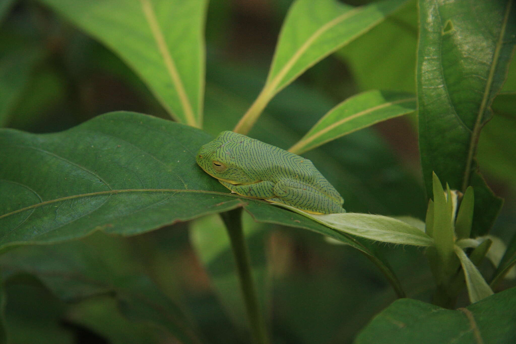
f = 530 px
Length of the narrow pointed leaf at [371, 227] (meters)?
It comes to about 0.048 m.
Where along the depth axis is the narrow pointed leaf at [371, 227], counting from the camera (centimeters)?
16.4 cm.
